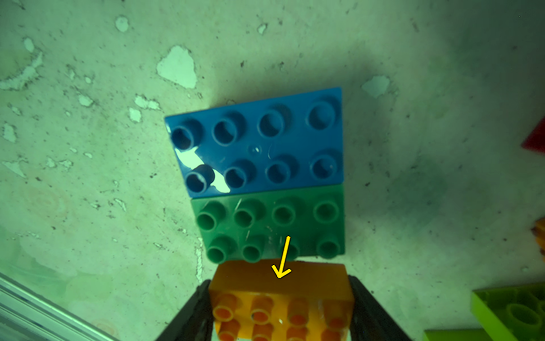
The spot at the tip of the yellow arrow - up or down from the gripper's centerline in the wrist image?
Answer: Up.
